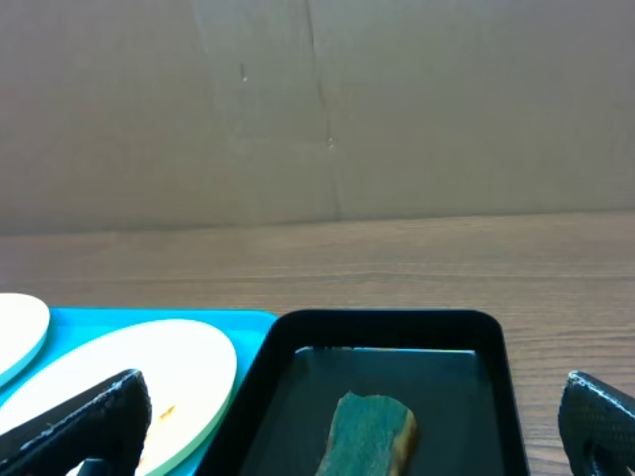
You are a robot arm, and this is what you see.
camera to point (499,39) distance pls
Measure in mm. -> approx. 486 millimeters
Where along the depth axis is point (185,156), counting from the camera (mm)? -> approx. 669 millimeters
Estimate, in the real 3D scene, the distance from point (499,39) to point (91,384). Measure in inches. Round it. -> approx. 22 inches
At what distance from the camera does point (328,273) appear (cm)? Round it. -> approx. 52 centimeters
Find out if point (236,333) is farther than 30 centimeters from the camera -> yes
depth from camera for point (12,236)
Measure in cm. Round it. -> approx. 84 centimeters
